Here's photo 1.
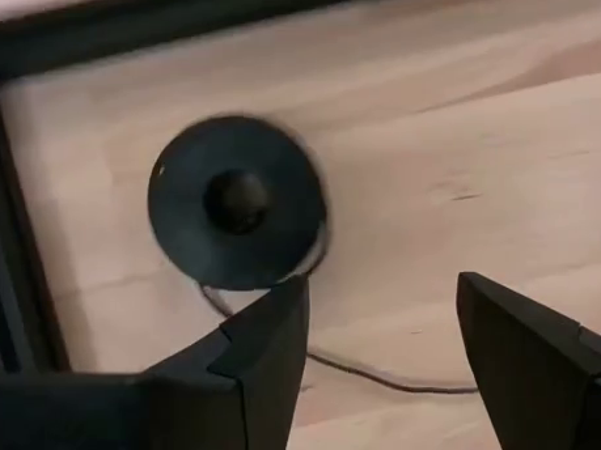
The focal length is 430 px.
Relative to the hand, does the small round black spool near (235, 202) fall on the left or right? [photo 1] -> Left.
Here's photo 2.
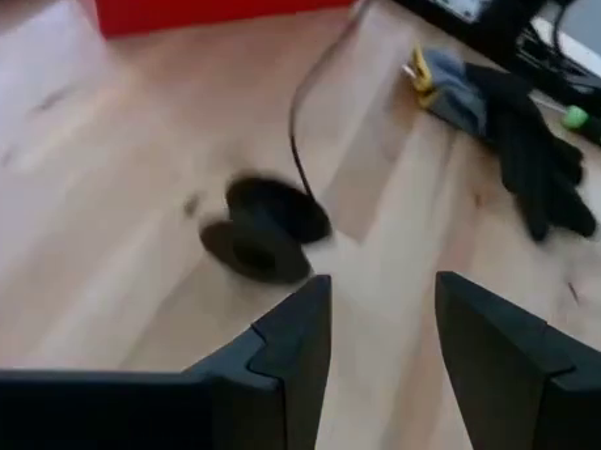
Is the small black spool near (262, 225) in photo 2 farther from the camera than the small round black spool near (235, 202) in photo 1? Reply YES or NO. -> YES.
